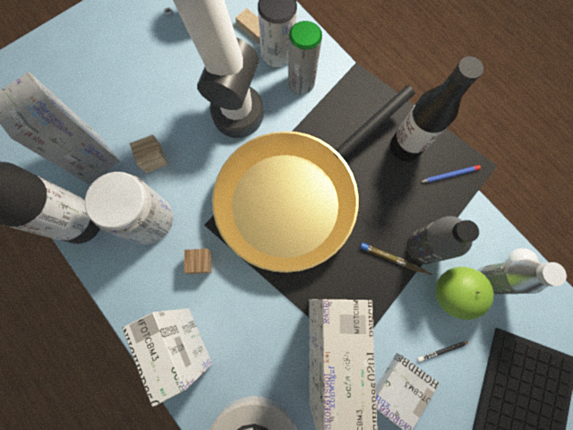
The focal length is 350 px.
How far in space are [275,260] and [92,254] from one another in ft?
1.024

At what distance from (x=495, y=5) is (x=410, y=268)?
62.98 inches

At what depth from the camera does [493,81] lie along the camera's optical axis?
1.499 meters

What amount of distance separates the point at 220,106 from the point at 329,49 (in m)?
0.281

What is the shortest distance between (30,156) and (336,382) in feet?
2.120

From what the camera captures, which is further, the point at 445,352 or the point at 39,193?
the point at 445,352

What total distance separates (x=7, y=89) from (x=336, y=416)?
1.867 ft

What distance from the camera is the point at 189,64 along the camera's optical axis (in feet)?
2.267

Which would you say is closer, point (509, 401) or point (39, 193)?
point (39, 193)

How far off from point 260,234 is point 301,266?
95 millimetres

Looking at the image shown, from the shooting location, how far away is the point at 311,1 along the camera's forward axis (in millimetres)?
1579

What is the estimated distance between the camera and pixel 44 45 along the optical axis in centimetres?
69.6

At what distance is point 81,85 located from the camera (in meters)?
0.677

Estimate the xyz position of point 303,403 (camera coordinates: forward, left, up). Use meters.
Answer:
(0.556, -0.026, -0.296)

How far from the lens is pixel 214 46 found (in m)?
0.451

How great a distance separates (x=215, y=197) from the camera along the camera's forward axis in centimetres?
58.4

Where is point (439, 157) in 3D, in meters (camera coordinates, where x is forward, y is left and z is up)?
(0.653, -0.281, 0.106)

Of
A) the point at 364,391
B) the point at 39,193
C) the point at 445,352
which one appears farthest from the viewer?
the point at 445,352

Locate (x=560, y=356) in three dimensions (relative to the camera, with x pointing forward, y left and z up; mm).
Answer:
(565, -437, -226)

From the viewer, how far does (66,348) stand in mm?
1233

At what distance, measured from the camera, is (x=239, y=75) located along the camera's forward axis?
516 millimetres

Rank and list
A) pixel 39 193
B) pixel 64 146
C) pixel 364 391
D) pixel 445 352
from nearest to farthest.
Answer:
pixel 364 391
pixel 39 193
pixel 64 146
pixel 445 352
